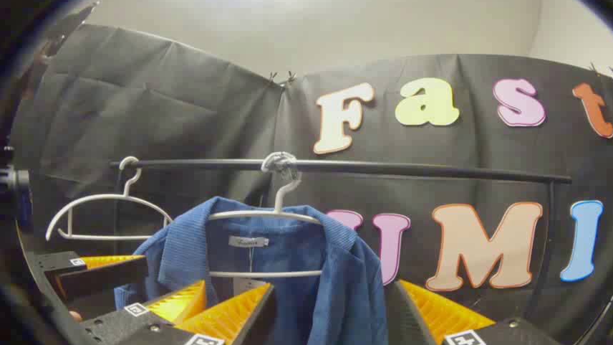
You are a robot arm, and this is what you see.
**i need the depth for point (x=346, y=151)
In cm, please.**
The camera is 85.8 centimetres from point (x=346, y=151).

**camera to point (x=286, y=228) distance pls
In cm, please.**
Its depth is about 32.0 centimetres.

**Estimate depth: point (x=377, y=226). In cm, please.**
That's 67.7 centimetres.

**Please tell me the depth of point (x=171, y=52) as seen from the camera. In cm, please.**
Estimated at 77.4 centimetres.

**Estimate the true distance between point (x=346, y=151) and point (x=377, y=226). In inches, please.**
About 13.5 inches.

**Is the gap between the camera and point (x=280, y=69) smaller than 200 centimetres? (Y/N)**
Y.

